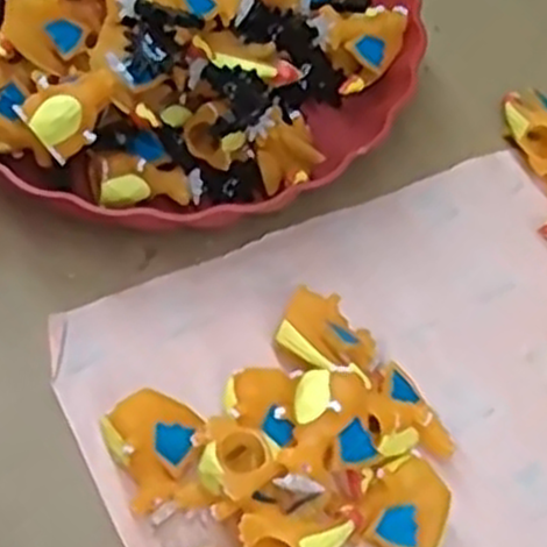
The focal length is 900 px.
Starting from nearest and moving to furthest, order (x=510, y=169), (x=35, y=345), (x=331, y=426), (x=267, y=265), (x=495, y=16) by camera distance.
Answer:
1. (x=331, y=426)
2. (x=35, y=345)
3. (x=267, y=265)
4. (x=510, y=169)
5. (x=495, y=16)

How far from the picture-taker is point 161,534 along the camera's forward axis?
343mm

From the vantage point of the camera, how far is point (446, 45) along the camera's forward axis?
0.488 meters

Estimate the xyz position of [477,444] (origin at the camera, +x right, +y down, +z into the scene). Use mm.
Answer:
(82, 69, 376)

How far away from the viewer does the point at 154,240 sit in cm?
40.5

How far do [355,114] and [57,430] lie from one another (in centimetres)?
21.3

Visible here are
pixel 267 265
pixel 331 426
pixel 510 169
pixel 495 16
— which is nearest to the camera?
pixel 331 426

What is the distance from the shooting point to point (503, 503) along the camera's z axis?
1.201 ft

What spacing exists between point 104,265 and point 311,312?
0.317 feet

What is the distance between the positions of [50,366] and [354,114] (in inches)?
7.72

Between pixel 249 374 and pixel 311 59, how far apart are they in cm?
16.5

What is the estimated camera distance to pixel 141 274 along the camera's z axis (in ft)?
1.312

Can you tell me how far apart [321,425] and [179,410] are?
2.23 inches

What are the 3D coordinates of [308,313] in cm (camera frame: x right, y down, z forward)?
(1.4, 1.6, 36.5)

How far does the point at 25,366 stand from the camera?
1.203 ft

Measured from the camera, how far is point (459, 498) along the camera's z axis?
363 mm

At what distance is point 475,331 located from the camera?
40.3cm

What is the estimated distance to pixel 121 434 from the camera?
1.080ft

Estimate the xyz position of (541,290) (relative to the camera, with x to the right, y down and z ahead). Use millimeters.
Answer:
(120, 7, 416)

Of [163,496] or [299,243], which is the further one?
[299,243]

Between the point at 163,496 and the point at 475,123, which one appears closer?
the point at 163,496

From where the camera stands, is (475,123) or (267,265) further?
(475,123)

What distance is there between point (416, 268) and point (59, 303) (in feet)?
0.528
